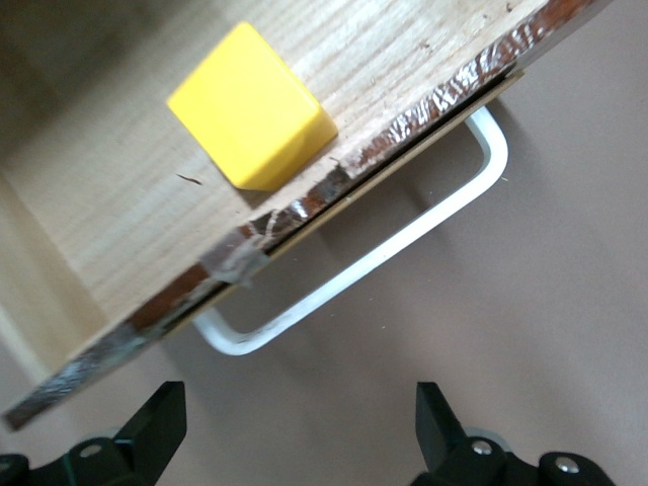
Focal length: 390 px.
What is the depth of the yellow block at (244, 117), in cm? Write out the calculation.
True size: about 4.8 cm
Endpoints: (207, 151), (293, 75)
Size in the image = sqrt((293 - 207)^2 + (151 - 75)^2) = 115 px
Distance = focal length * true size / size in the image = 390 * 4.8 / 115 = 16.3 cm
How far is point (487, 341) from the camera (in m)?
0.314
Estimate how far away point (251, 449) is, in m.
0.360
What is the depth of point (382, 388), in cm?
33.3
